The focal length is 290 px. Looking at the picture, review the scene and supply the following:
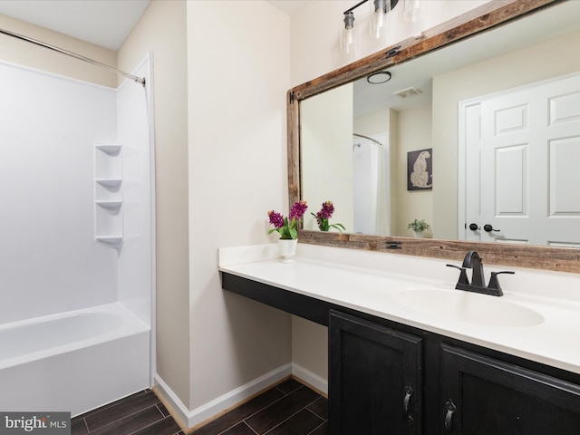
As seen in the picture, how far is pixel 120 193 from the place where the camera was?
2.54 metres

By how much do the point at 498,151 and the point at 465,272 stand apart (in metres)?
0.52

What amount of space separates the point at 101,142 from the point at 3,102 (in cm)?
64

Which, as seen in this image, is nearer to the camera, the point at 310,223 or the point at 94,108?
the point at 310,223

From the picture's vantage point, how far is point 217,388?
1.72m

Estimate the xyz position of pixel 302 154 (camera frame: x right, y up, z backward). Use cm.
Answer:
(9, 44, -205)

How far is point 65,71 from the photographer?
2404mm

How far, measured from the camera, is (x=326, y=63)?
186 centimetres

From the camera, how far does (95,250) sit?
257 cm

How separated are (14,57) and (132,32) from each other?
86cm

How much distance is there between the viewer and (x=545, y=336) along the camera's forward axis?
0.78 metres

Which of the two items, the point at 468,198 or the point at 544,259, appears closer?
the point at 544,259

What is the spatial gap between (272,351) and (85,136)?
2330mm

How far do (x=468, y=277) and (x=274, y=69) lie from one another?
5.62 feet

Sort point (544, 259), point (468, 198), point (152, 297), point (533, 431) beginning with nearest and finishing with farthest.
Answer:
point (533, 431) < point (544, 259) < point (468, 198) < point (152, 297)

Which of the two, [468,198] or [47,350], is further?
[47,350]

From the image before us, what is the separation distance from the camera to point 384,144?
1.60 m

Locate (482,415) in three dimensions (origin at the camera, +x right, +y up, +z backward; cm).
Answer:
(52, -53, -79)

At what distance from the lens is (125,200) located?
242 centimetres

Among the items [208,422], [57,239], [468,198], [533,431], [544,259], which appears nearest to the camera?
[533,431]

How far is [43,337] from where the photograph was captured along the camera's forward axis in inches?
87.0

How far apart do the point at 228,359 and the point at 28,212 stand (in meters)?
1.92

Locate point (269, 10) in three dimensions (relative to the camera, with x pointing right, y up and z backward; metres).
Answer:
(-0.14, 1.39, -1.97)
